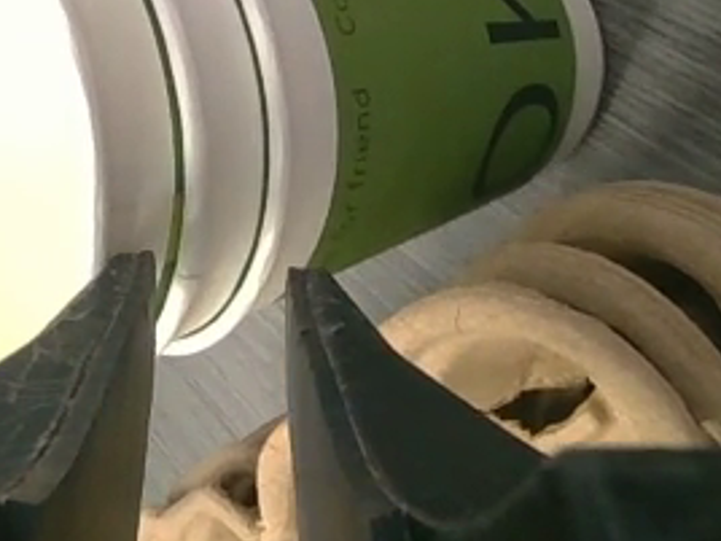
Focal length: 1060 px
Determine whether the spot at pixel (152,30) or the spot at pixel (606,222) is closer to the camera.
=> The spot at pixel (152,30) is nearer.
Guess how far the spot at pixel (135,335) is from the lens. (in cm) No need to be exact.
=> Its depth is about 12cm.
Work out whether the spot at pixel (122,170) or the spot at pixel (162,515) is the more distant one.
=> the spot at pixel (162,515)
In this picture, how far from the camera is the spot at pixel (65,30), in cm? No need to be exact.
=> Estimated at 13cm.
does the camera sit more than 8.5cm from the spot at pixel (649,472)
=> nope
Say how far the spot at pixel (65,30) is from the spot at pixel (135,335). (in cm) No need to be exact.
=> Somewhere around 4cm.
